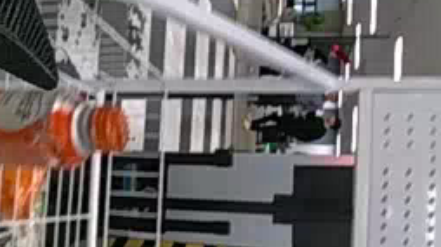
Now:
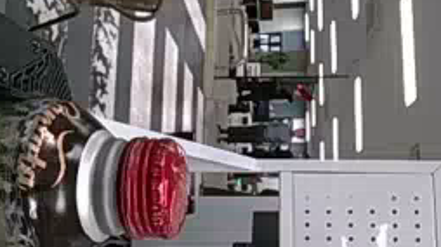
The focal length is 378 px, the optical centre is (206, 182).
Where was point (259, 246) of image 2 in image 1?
[300, 198]
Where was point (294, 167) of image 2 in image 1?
[375, 85]
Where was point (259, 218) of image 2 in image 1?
[300, 171]
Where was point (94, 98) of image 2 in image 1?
[129, 53]
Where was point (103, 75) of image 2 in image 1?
[138, 30]
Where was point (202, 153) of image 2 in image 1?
[287, 62]
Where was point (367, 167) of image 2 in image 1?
out of view
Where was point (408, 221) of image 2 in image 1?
out of view
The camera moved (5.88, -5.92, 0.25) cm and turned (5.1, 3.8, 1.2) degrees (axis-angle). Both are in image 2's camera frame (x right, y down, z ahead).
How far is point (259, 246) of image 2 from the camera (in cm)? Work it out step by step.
Same point in image 1: (300, 198)
Lens distortion: small
With the camera's turn undone = (300, 198) rotated by (-5.1, -3.8, -1.2) degrees = (275, 230)
Parallax in x = 275 - 259 = 16 px
Pixels from centre = 275 - 206 = 69 px
Depth = (focal length × move right - pixels from centre × move ahead) / parallax = (378 × 5.88 - 69 × 0.25) / 16 = (2222.64 - 17.25) / 16 = 2205.39 / 16 = 137.8 cm
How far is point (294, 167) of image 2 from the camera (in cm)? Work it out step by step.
Same point in image 1: (375, 85)
Lens distortion: small
With the camera's turn undone = (375, 85) rotated by (-5.1, -3.8, -1.2) degrees = (341, 119)
Parallax in y = 119 - 167 = -48 px
Pixels from centre = 119 - 182 = -63 px
Depth = (focal length × move down - pixels from centre × move ahead) / parallax = (378 × (-5.92) - (-63) × 0.25) / (-48) = (-2237.76 - (-15.75)) / (-48) = -2222.01 / (-48) = 46.3 cm
